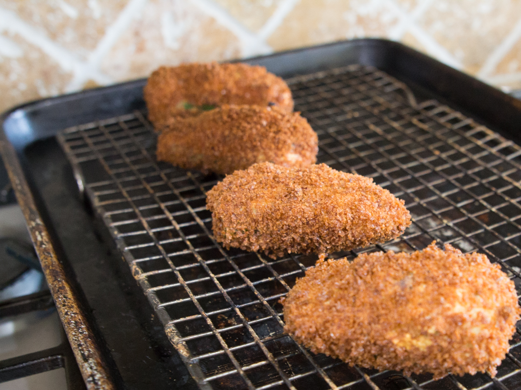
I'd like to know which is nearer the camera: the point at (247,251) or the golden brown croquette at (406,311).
the golden brown croquette at (406,311)
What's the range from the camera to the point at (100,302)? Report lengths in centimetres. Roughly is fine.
~38 centimetres
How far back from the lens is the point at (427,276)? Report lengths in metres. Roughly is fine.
~0.32 metres
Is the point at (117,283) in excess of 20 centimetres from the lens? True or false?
true
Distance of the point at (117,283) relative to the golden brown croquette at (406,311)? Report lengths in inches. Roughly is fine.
~6 inches
